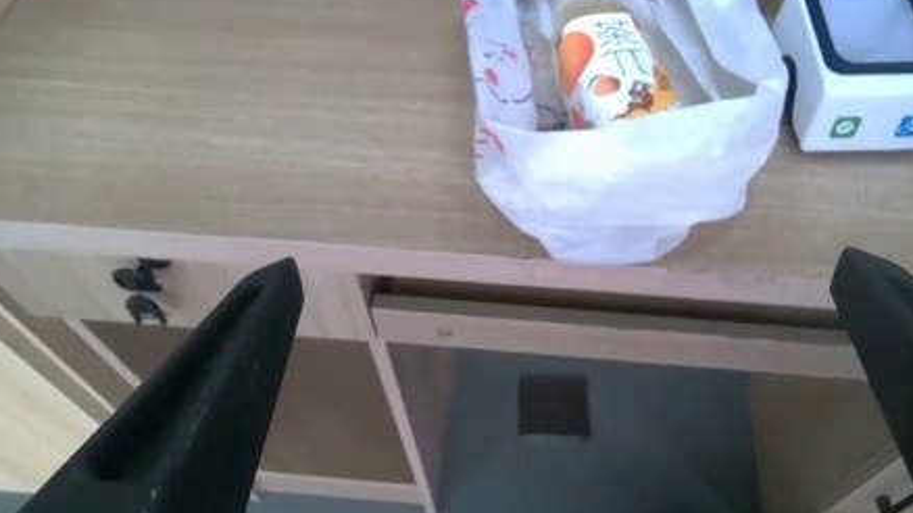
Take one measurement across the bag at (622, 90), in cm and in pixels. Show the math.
Physical size ≈ 17.2 cm
Opposite edges: (476, 90), (784, 90)
Size in the image = 784 - 476 = 308 px
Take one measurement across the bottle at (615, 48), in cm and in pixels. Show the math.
Physical size ≈ 5.6 cm
Opposite edges: (560, 64), (646, 40)
Size in the image = sqrt((646 - 560)^2 + (64 - 40)^2) = 89 px
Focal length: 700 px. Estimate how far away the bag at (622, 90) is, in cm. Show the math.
Depth = focal length * physical size / size in the image = 700 * 17.2 / 308 = 39.1 cm
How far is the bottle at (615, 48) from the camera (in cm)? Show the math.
Depth = focal length * physical size / size in the image = 700 * 5.6 / 89 = 44.0 cm
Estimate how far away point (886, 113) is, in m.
0.448
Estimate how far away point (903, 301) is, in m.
0.112
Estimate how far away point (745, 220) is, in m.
0.444
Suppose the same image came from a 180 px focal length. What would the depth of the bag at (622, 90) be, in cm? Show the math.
Depth = focal length * physical size / size in the image = 180 * 17.2 / 308 = 10.1 cm
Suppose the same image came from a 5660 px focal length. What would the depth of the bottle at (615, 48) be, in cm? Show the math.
Depth = focal length * physical size / size in the image = 5660 * 5.6 / 89 = 356.1 cm
